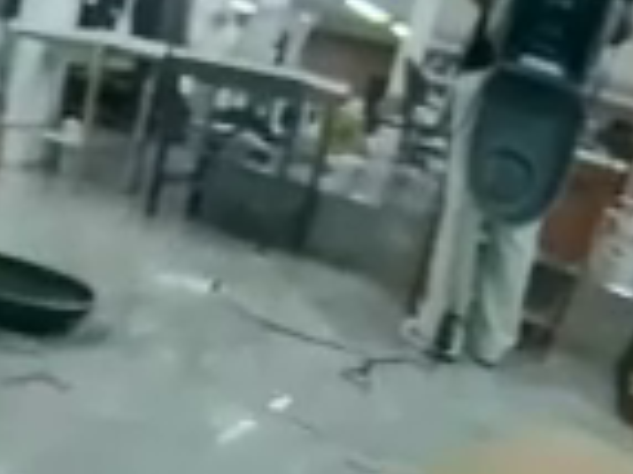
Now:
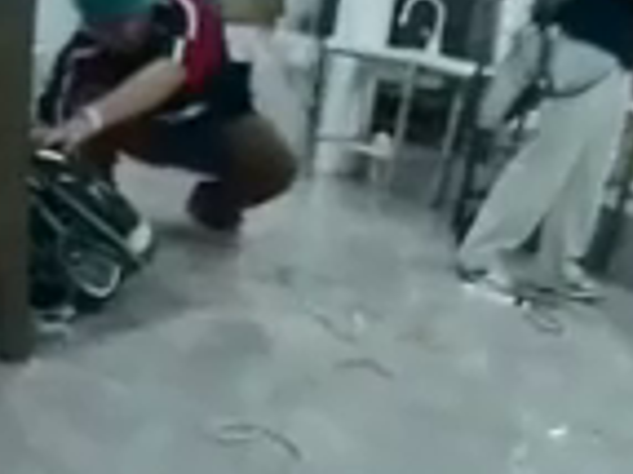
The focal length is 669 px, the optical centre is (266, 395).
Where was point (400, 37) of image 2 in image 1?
[89, 17]
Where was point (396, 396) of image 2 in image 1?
[72, 414]
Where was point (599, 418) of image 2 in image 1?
[295, 407]
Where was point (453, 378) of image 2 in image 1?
[137, 384]
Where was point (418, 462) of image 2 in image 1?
out of view
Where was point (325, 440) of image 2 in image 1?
out of view
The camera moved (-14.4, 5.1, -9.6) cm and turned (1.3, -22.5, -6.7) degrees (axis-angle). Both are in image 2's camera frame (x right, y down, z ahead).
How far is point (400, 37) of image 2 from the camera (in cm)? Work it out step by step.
Match in image 1: (89, 17)
Lens distortion: too large to triangulate
Depth ~ 348.1 cm
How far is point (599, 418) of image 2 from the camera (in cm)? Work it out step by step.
Match in image 1: (295, 407)
Lens distortion: too large to triangulate
Depth ~ 150.0 cm
